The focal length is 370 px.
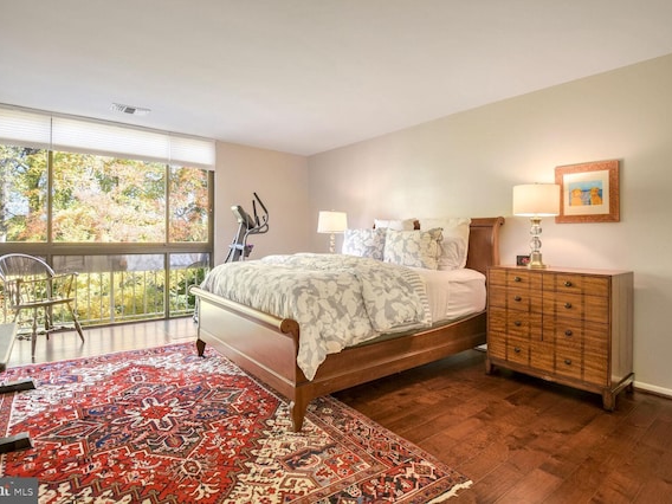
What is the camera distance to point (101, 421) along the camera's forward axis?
2.20 m

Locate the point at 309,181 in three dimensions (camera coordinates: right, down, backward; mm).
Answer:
(-440, -1162, -6151)

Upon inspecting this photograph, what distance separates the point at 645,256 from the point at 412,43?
7.51 feet

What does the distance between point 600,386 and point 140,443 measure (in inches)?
111

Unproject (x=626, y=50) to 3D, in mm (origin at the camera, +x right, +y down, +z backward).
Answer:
(2015, -1399, -2591)

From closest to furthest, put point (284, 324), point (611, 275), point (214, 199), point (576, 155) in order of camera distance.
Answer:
point (284, 324) < point (611, 275) < point (576, 155) < point (214, 199)

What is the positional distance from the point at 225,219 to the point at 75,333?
2.24 metres

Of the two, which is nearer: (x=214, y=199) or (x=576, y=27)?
(x=576, y=27)

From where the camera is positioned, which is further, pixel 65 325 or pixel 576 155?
pixel 65 325

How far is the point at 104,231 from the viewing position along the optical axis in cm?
455

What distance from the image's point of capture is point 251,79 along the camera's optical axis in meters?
3.14

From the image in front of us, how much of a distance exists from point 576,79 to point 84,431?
4.28 metres

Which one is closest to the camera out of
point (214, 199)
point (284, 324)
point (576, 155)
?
point (284, 324)

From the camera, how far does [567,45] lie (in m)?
2.54

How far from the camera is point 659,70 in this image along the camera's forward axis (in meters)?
2.67

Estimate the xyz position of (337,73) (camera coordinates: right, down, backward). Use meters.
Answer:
(0.01, -1.44, -3.02)

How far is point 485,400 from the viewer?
8.45ft

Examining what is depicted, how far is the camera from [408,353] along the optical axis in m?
2.76

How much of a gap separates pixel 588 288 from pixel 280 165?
4.50 m

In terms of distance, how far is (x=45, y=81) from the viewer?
322 centimetres

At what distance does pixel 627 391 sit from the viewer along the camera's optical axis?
276cm

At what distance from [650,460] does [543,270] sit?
1.28 metres

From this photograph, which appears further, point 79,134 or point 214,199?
point 214,199
